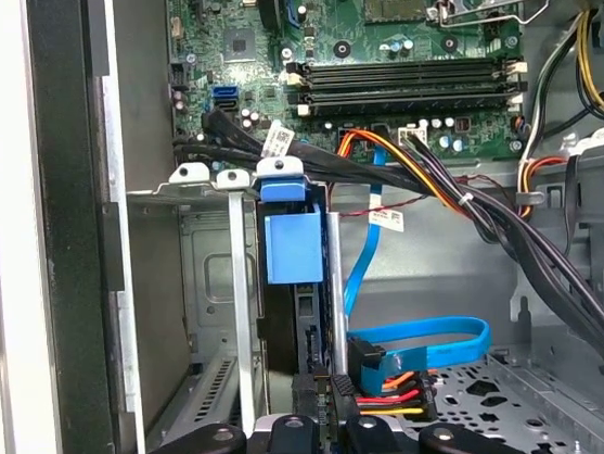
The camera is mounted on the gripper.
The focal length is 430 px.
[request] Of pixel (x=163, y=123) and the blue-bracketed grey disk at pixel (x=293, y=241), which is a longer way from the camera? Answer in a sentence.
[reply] Of the two, pixel (x=163, y=123) and the blue-bracketed grey disk at pixel (x=293, y=241), the farther is pixel (x=163, y=123).
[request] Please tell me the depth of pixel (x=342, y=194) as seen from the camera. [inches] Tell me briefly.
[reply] Pixel (x=342, y=194) has a depth from the camera of 12.3 in.
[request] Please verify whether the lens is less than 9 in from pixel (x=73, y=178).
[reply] yes
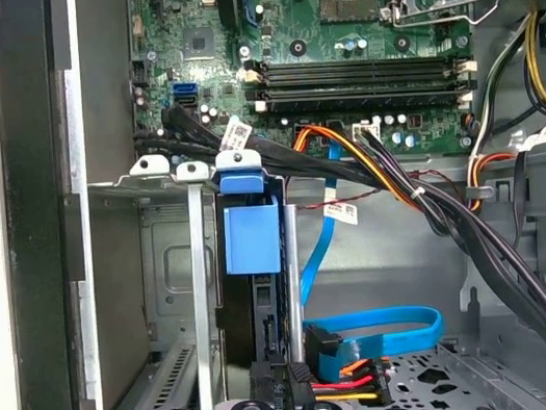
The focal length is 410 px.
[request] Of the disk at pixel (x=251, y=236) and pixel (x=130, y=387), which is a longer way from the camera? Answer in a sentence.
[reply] Of the two, the disk at pixel (x=251, y=236) and pixel (x=130, y=387), the farther is pixel (x=130, y=387).
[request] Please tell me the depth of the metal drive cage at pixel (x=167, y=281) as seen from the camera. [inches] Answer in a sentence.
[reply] The metal drive cage at pixel (x=167, y=281) has a depth from the camera of 12.1 in.
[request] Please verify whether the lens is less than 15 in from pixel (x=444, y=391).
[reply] yes
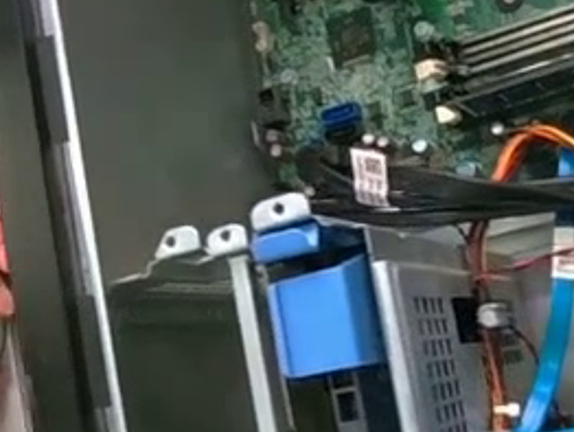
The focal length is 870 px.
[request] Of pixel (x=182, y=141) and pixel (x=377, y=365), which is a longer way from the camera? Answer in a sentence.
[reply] Of the two, pixel (x=182, y=141) and pixel (x=377, y=365), the farther is pixel (x=182, y=141).
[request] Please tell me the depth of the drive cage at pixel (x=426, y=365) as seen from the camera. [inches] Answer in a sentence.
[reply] The drive cage at pixel (x=426, y=365) has a depth from the camera of 9.6 in.
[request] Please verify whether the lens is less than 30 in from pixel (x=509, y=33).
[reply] yes
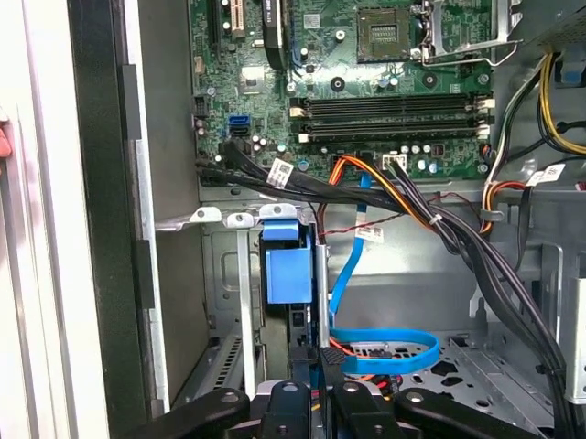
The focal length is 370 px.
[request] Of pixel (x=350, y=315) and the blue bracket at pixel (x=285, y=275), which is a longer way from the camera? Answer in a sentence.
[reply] Of the two, pixel (x=350, y=315) and the blue bracket at pixel (x=285, y=275), the farther is pixel (x=350, y=315).
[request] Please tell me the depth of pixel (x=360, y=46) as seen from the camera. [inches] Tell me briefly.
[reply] Pixel (x=360, y=46) has a depth from the camera of 11.6 in.
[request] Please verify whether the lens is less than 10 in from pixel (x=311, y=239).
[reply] yes
